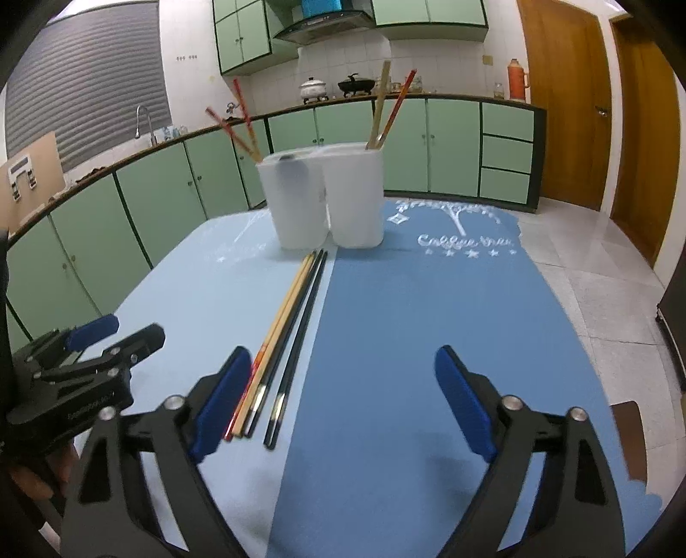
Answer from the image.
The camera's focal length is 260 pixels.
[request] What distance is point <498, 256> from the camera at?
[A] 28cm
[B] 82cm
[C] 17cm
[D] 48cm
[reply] A
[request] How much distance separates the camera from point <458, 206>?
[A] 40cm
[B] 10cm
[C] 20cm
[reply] A
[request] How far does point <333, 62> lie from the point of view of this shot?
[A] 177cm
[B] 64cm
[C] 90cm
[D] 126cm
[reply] A
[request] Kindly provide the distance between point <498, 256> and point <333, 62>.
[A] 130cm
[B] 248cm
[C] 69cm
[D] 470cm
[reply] B
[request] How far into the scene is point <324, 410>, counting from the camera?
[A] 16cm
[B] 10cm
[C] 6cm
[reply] A
